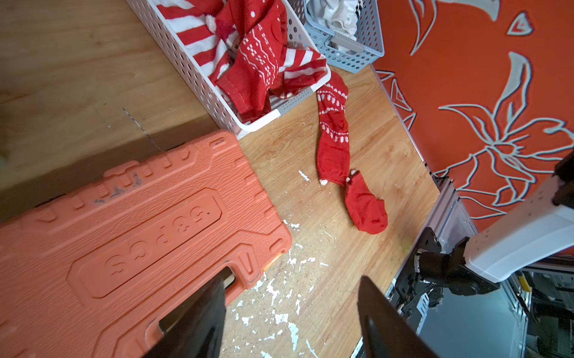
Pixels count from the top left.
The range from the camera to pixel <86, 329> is 18.0 centimetres.
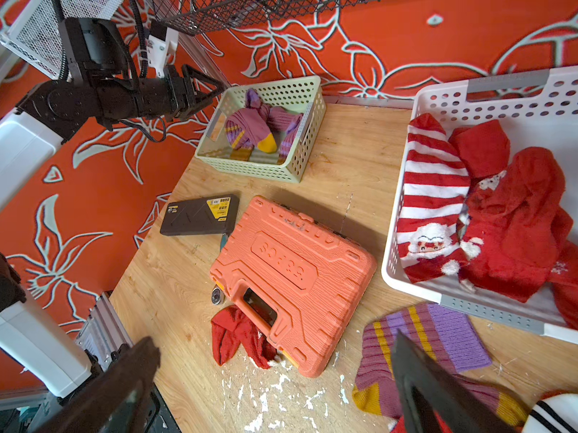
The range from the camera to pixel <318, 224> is 44.9 centimetres.
